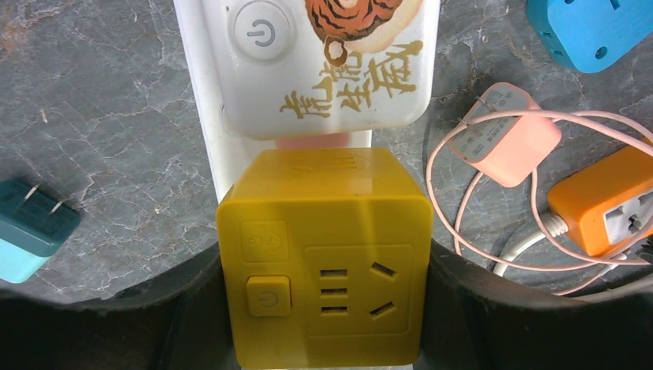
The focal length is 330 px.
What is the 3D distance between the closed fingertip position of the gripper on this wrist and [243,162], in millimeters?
48

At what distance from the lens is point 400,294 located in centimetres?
9.7

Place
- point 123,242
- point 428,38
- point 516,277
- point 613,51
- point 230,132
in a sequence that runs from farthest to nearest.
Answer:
point 516,277 > point 123,242 > point 613,51 > point 230,132 > point 428,38

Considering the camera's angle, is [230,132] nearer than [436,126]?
Yes

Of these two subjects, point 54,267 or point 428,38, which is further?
point 54,267

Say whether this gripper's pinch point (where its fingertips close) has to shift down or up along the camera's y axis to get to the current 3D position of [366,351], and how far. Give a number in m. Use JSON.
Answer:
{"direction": "down", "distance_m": 0.033}

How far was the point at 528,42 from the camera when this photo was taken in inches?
6.80

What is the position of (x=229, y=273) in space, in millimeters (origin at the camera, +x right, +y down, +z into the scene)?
(-29, 25, 95)

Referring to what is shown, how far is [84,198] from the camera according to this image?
0.191 meters

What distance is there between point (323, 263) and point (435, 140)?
0.131m

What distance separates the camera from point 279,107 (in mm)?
85

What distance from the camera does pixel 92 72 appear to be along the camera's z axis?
0.515ft

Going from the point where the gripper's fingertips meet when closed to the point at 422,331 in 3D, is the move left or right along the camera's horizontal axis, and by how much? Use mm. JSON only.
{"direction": "right", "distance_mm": 30}

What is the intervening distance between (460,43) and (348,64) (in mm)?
115

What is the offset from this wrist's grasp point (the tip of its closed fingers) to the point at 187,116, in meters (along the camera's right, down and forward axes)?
(-0.073, -0.055, 0.024)

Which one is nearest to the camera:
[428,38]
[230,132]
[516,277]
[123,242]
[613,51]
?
[428,38]

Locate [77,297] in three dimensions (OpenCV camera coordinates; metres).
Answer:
(-0.177, 0.077, 0.229)

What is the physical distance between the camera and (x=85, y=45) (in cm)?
15.1

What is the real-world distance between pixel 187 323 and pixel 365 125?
0.214ft

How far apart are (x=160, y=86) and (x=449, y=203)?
0.184m

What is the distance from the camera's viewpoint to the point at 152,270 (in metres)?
0.224

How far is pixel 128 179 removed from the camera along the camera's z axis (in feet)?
0.616

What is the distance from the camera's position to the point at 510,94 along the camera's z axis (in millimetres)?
166

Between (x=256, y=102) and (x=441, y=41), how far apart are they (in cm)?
12.4

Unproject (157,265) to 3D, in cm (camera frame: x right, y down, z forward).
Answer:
(-11.7, 5.3, 22.2)

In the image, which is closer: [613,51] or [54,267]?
[613,51]
